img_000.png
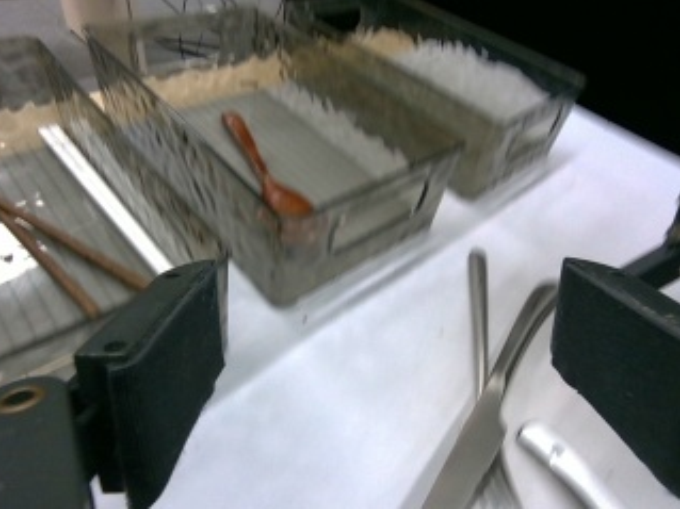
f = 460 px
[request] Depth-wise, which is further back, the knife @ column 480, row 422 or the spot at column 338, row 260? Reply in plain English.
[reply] The spot at column 338, row 260 is further away.
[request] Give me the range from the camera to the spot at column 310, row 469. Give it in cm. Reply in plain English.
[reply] The camera is 22.3 cm from the spot at column 310, row 469.
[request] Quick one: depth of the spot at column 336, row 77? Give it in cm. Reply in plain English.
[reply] That's 38.1 cm.
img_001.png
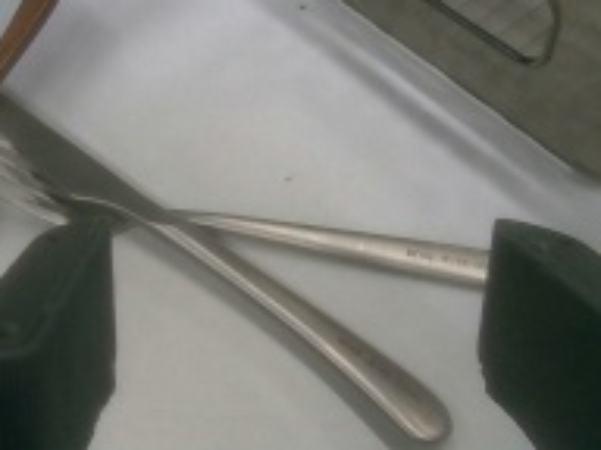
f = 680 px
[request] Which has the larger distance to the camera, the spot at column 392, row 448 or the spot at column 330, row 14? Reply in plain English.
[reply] That would be the spot at column 330, row 14.
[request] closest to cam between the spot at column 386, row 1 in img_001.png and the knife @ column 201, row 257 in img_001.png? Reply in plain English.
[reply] The knife @ column 201, row 257 in img_001.png, by the look of it.
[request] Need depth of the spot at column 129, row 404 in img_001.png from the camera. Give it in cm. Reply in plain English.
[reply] 20.4 cm from the camera.
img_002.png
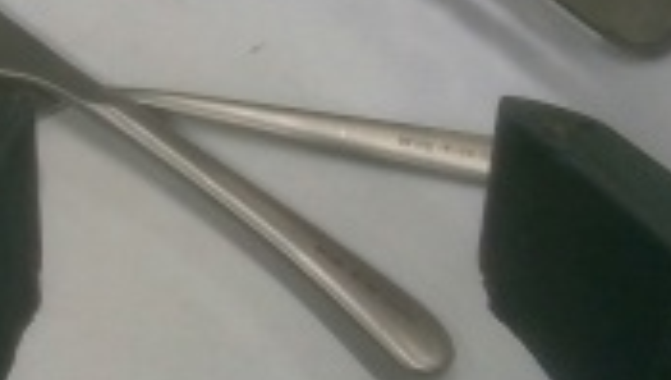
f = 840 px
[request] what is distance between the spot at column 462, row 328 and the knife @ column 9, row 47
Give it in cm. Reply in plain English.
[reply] Somewhere around 14.1 cm.
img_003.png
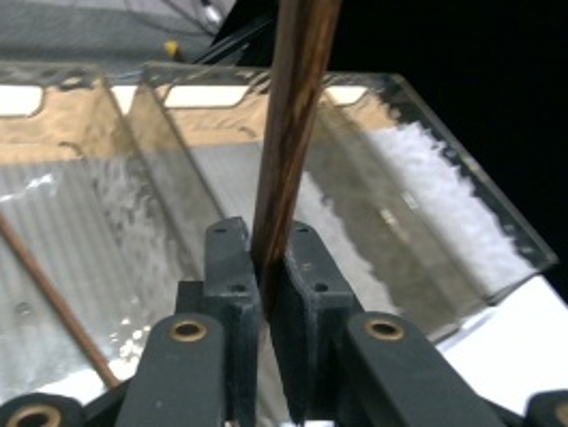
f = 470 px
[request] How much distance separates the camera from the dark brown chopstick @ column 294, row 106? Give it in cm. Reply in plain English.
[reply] I'd estimate 7.1 cm.
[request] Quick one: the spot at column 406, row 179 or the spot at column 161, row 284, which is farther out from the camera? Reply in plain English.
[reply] I think the spot at column 406, row 179.
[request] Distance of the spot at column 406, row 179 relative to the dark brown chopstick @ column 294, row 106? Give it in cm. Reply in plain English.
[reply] Around 52.5 cm, point to point.
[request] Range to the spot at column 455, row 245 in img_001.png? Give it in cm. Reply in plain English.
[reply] Approximately 22.0 cm.
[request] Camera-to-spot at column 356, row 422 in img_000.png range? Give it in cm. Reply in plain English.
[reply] Roughly 24.3 cm.
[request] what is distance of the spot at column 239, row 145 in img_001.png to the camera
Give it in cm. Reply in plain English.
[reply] The spot at column 239, row 145 in img_001.png sits about 25.1 cm away.
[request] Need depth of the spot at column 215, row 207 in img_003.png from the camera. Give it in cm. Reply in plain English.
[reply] 28.7 cm.
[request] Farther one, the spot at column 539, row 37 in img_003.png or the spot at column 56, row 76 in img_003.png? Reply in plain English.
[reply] The spot at column 539, row 37 in img_003.png is further away.
